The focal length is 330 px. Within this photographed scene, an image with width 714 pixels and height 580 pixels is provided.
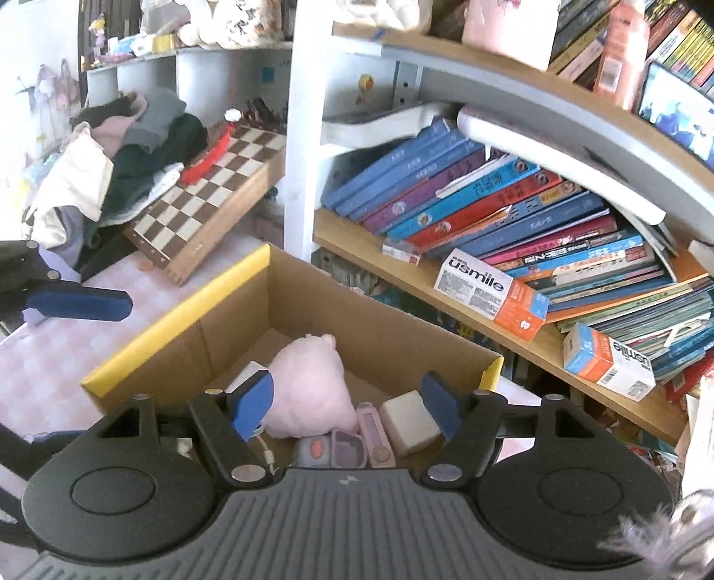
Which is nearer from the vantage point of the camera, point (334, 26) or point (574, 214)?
point (334, 26)

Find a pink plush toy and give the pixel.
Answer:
(308, 388)

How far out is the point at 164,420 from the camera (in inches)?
2.99

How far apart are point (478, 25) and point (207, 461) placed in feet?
1.13

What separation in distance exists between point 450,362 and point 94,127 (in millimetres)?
668

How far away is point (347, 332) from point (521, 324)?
21.7cm

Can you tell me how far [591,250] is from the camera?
1.029 feet

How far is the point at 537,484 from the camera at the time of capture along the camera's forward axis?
45mm

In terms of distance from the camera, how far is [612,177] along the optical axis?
19.9 cm

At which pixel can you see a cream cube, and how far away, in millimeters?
(408, 422), 290 millimeters

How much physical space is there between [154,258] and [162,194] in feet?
0.43

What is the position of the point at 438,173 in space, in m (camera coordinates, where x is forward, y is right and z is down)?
(0.397, 0.120, -0.159)

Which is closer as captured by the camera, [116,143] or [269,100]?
[116,143]

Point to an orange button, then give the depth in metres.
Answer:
(315, 449), 0.249 metres

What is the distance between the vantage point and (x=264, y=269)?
32.7cm

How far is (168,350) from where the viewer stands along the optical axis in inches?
9.68

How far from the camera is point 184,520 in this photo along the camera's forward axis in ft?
0.12

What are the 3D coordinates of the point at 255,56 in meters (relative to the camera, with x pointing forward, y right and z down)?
(0.645, -0.220, -0.593)

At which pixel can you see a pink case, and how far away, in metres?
(376, 431), 0.289 metres

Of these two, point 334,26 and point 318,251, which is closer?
point 334,26

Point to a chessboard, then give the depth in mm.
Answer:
(210,188), 437 mm

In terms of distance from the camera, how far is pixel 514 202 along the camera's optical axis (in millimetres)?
355
